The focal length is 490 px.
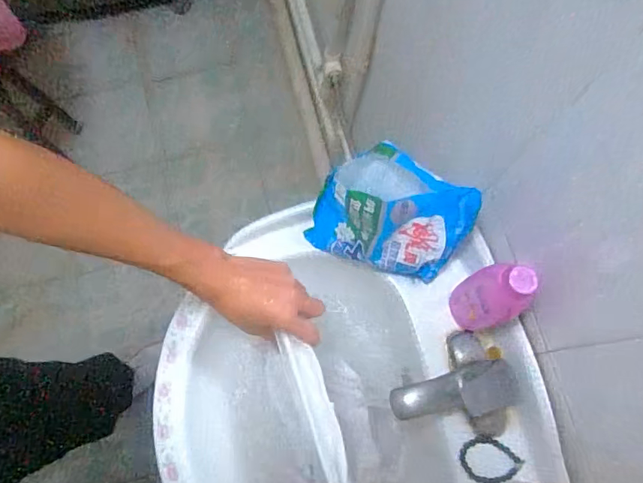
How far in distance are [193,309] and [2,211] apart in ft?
1.044

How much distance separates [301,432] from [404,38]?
0.881 meters

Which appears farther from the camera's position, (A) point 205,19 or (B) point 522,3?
(A) point 205,19

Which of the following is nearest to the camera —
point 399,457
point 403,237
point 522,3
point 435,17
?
point 403,237

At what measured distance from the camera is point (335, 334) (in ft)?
2.326

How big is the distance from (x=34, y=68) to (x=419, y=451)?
61.31 inches

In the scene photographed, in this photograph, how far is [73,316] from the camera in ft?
4.551

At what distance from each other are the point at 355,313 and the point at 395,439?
0.181m

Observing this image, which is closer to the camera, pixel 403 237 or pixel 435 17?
pixel 403 237

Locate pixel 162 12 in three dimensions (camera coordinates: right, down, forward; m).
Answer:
(-0.489, -0.697, 1.512)

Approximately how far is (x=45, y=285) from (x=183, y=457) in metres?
1.029

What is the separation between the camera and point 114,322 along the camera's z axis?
135.5 centimetres

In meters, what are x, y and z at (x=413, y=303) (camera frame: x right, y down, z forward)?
(0.120, 0.083, 0.645)

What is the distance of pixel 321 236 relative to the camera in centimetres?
64.1

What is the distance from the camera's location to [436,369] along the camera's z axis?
2.033 feet

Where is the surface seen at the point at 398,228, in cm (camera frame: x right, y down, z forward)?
(8.8, -1.3, 57.2)

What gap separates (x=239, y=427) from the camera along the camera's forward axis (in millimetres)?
664

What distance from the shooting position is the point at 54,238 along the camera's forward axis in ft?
1.284

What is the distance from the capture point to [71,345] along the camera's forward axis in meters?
1.408

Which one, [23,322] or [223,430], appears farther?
[23,322]

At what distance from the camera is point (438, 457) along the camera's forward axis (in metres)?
0.622

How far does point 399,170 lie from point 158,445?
0.451 m

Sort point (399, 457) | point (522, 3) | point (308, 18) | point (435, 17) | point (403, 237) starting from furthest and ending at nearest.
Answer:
point (308, 18)
point (435, 17)
point (522, 3)
point (399, 457)
point (403, 237)
